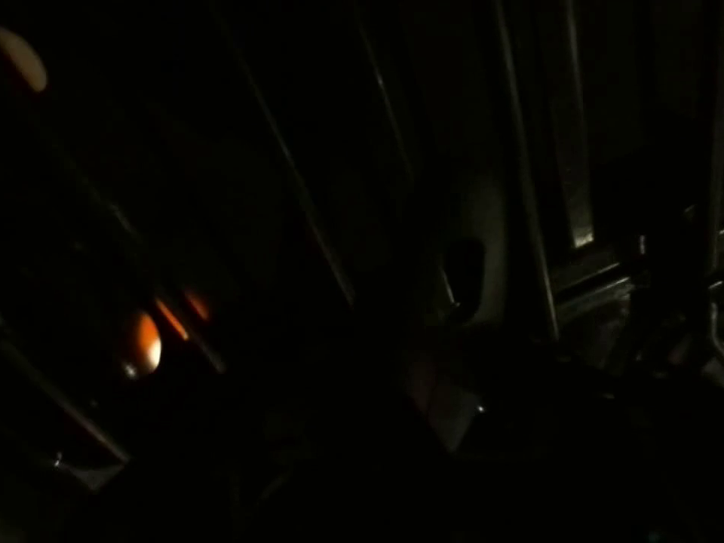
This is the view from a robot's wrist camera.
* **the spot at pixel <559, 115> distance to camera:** 20 cm
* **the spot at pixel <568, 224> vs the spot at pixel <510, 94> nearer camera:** The spot at pixel <510, 94>
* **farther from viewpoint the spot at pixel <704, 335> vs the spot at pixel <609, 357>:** The spot at pixel <609, 357>
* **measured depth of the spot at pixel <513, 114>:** 16 cm
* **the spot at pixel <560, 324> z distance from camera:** 25 cm
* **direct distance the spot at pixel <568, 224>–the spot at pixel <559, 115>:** 5 cm
